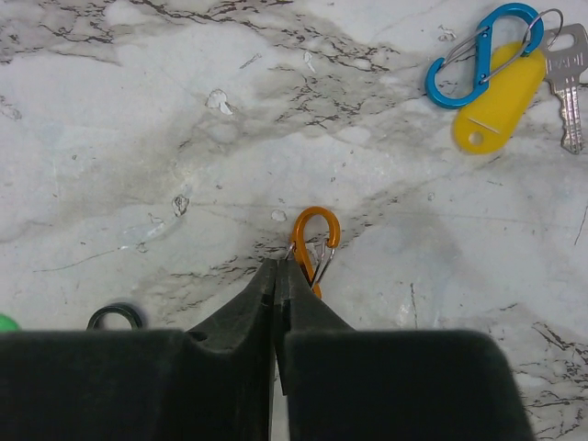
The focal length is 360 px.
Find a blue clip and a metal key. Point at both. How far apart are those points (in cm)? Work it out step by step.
Blue clip: pixel (481, 55), depth ≈ 14.2 cm
Metal key: pixel (570, 84), depth ≈ 15.2 cm
Gap in the image plane ≈ 4.3 cm
Depth gap = 15.2 − 14.2 = 1.0 cm
Straight-line distance = √(gap in the image plane² + depth gap²) = √(4.3² + 1.0²) = 4.4 cm
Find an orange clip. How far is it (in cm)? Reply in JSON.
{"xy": [315, 238], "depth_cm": 15.6}
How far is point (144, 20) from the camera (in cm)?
14.3
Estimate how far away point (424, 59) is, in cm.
14.9
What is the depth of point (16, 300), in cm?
15.4
